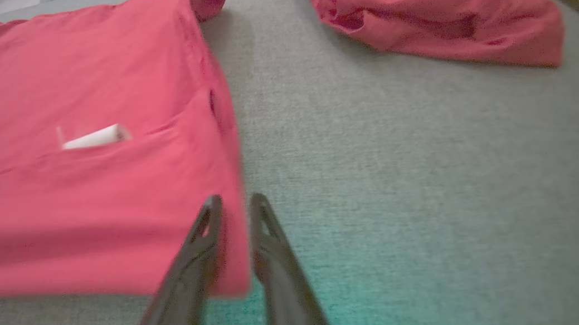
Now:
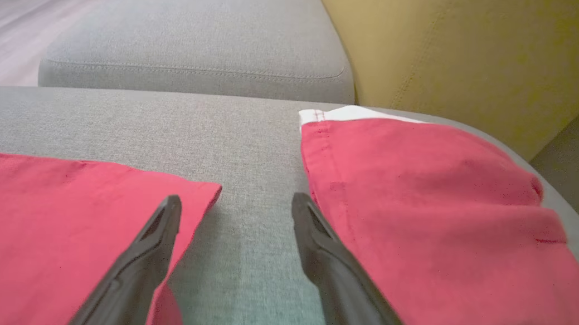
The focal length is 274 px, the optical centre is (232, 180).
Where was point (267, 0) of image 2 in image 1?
out of view
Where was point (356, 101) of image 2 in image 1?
out of view
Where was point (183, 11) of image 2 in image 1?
out of view
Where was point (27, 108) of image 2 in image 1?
[48, 4]
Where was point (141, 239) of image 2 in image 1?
on the gripper
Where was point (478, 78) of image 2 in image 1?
out of view
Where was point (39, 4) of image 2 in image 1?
out of view
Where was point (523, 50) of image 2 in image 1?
out of view
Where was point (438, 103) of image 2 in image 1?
out of view
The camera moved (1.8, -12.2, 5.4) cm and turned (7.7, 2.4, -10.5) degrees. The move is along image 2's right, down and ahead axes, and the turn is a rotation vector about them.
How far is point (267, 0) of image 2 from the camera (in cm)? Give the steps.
Match in image 1: out of view, so can't triangulate
Depth ≈ 57.5 cm
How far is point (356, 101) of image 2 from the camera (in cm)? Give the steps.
Match in image 1: out of view, so can't triangulate
Depth ≈ 48.4 cm
